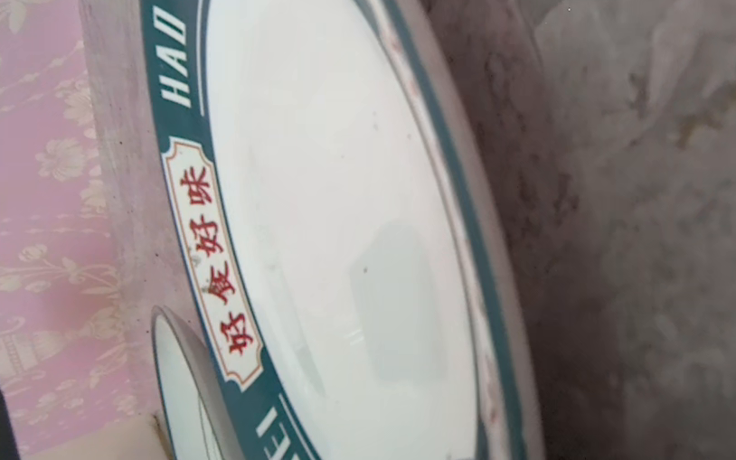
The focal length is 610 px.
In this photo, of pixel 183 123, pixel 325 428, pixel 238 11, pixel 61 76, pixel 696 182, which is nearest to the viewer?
pixel 696 182

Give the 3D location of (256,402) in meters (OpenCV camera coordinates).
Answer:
(-0.032, 0.049, 0.214)

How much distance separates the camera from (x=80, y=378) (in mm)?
929

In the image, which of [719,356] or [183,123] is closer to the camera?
[719,356]

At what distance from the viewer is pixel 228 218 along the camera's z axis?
0.208 m

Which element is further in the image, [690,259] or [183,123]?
[183,123]

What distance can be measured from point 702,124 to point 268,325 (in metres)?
0.163

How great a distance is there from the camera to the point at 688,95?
0.057 m

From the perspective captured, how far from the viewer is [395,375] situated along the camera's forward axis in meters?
0.130

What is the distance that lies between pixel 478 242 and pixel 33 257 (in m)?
0.736

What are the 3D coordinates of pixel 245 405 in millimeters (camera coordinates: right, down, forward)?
(-35, 51, 218)

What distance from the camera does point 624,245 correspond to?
71 mm

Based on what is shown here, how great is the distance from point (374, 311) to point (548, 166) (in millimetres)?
61

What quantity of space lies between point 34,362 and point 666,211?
0.906m

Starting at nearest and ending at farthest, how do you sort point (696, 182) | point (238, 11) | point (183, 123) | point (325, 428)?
point (696, 182) → point (238, 11) → point (325, 428) → point (183, 123)

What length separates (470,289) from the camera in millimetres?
68

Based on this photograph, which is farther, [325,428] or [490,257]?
[325,428]

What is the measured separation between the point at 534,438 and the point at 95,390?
991 mm

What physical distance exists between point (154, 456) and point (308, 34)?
1.857 feet

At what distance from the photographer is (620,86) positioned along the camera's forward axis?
0.065m

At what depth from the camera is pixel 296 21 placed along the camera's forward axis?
12.5 centimetres

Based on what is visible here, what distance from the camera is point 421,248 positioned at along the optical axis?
105 millimetres

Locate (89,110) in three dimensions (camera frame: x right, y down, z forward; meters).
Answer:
(-0.240, -0.106, 0.610)
